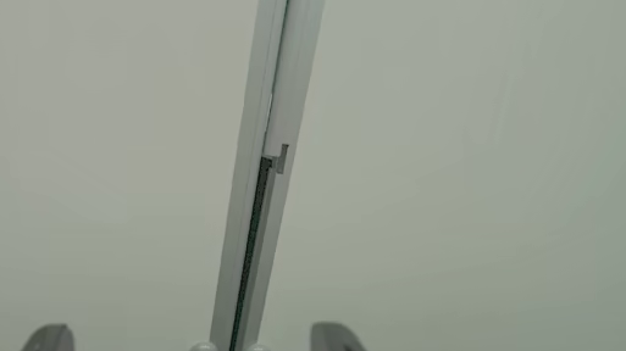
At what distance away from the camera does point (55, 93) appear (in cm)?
61.4

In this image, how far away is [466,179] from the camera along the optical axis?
0.811 m

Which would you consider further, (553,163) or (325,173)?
(553,163)

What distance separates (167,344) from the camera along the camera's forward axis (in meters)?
0.719

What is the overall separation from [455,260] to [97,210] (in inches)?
18.62

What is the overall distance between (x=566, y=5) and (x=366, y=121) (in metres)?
0.271

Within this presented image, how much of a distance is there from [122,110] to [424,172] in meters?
0.374

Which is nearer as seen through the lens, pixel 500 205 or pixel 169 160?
pixel 169 160

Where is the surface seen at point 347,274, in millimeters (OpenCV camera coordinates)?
(46, 128, 786)

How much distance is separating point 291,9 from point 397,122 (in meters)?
0.182

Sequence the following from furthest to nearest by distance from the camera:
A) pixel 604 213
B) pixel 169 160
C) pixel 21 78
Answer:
pixel 604 213 > pixel 169 160 > pixel 21 78

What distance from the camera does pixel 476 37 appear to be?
0.774 m

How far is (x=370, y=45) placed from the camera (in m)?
0.733

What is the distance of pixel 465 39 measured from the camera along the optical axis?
77.0cm

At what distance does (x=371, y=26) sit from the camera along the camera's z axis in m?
0.728

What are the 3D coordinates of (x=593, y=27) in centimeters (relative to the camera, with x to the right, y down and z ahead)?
(33.1, -17.1, 82.2)

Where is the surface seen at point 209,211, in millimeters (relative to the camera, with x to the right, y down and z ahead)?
(-119, 40, 702)

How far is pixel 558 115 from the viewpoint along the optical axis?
0.834 m

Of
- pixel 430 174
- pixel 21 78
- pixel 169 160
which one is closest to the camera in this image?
pixel 21 78

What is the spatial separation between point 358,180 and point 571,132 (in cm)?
28.9

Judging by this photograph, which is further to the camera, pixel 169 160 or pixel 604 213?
pixel 604 213

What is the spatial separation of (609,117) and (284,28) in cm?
44.5

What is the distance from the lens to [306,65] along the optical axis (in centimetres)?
71.2
